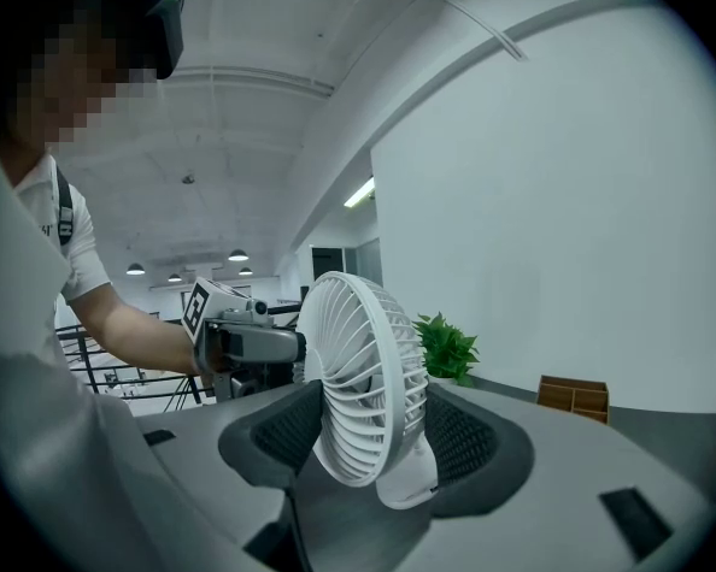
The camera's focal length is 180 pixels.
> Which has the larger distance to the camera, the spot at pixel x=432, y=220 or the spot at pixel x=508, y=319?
spot at pixel x=432, y=220
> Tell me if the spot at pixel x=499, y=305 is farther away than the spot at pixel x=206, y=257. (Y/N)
N
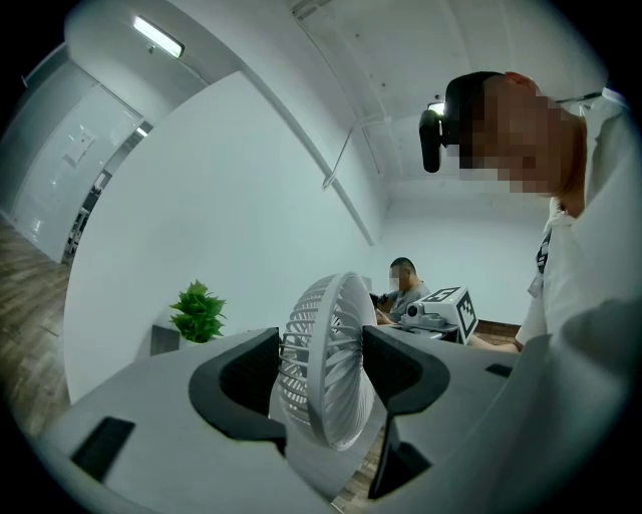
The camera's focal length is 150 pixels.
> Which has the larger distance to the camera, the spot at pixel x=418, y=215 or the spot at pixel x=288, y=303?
spot at pixel x=418, y=215
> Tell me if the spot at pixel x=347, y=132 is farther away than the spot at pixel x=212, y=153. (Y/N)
Y
